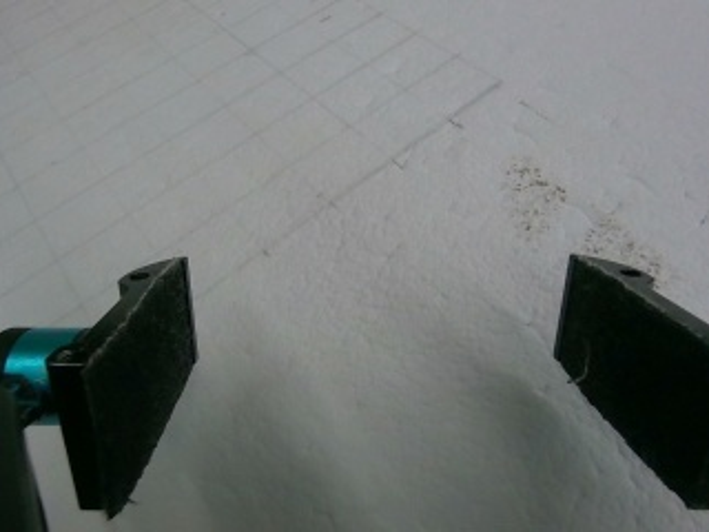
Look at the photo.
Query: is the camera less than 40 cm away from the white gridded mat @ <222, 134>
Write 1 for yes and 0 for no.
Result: 1
